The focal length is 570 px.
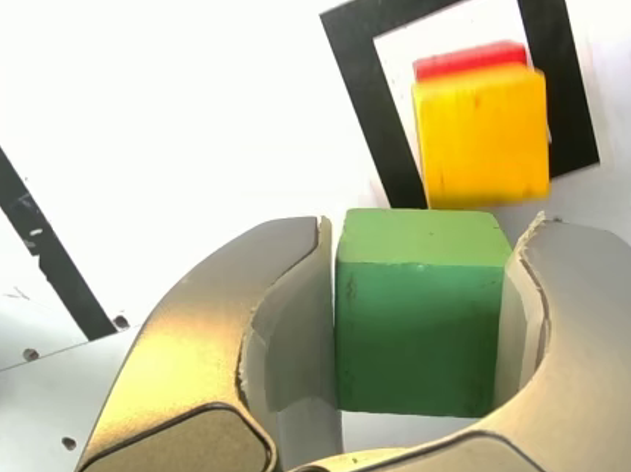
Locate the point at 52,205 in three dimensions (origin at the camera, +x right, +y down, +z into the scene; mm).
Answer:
(-136, -15, 301)

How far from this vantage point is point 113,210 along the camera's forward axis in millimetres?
298

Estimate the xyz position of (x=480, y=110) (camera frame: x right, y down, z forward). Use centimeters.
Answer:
(5.2, -3.9, 18.3)

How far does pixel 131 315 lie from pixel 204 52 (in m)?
0.149

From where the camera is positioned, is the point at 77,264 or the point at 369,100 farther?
the point at 77,264

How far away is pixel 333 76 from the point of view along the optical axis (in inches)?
10.34

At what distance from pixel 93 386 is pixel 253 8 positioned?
0.233 m

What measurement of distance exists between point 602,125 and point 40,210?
278 millimetres

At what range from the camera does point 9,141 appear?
0.291 m

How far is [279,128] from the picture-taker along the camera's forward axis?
27.4 cm

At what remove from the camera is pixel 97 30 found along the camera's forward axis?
0.877 feet

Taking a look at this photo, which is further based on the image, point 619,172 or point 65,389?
point 65,389

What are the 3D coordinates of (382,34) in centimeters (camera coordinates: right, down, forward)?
(2.9, -8.7, 25.4)

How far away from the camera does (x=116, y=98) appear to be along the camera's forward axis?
0.277 m

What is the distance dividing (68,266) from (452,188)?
0.219 m

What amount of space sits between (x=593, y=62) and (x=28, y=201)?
0.280 m

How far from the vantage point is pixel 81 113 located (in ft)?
0.924

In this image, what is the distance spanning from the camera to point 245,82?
0.879 ft

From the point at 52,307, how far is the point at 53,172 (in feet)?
0.262

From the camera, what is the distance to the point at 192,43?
26.5 centimetres

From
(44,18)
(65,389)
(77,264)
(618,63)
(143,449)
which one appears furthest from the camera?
(65,389)

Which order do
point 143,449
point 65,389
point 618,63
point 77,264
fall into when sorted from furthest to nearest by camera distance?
point 65,389
point 77,264
point 618,63
point 143,449

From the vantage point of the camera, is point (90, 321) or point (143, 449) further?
point (90, 321)
